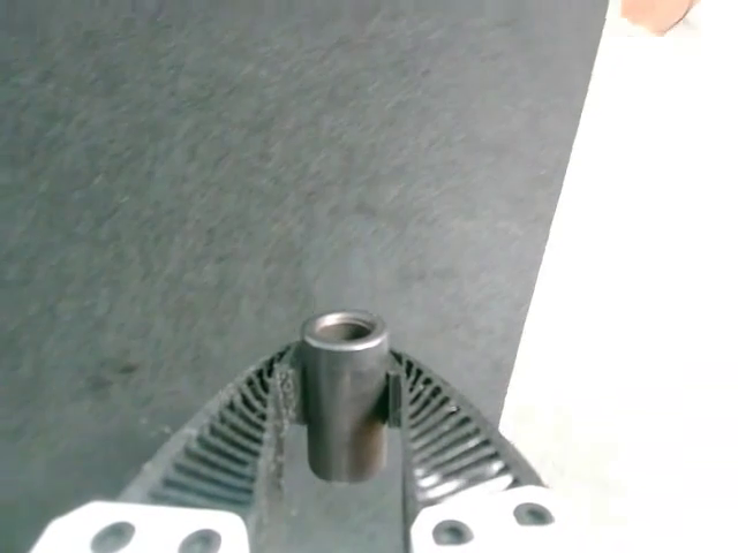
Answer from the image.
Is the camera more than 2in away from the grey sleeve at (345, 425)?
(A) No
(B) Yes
B

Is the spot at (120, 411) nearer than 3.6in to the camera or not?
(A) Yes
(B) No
B

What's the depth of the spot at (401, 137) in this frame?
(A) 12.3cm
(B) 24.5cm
B

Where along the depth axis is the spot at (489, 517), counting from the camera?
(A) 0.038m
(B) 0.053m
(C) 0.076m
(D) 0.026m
C

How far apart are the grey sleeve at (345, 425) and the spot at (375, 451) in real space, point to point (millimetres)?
12mm

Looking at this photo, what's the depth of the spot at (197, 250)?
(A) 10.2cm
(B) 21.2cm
B

